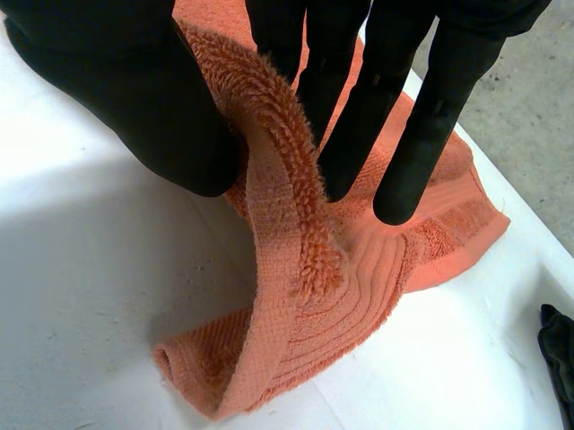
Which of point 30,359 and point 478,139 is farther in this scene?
point 478,139

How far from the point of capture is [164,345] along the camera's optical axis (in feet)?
0.348

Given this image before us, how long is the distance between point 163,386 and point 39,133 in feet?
0.308

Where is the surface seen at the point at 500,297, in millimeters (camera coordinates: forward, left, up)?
(270, -167, -66)

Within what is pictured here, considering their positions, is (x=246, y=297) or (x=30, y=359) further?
(x=246, y=297)

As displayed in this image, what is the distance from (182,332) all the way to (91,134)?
0.080m

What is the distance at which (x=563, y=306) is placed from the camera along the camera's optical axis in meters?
0.344

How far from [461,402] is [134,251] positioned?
0.572ft

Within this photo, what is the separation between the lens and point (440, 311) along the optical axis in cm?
21.0

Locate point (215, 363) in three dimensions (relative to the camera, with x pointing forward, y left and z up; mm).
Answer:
(108, 21, -47)

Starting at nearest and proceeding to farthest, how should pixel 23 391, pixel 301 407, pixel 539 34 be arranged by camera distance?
pixel 23 391 < pixel 301 407 < pixel 539 34

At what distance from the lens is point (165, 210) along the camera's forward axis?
13.1cm

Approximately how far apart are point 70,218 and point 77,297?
0.026 m

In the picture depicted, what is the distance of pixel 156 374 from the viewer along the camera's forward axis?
0.103 metres

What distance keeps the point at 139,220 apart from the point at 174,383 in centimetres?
5.5

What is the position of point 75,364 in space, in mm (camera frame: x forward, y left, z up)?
(94, 56, -41)

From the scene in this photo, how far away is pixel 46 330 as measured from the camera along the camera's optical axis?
0.308 ft

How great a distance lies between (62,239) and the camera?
0.107 metres

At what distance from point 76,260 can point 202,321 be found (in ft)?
0.142

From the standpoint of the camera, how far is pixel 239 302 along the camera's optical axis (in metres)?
0.130

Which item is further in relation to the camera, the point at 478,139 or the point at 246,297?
the point at 478,139

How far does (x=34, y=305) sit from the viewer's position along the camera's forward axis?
95mm

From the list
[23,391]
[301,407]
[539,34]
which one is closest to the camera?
[23,391]
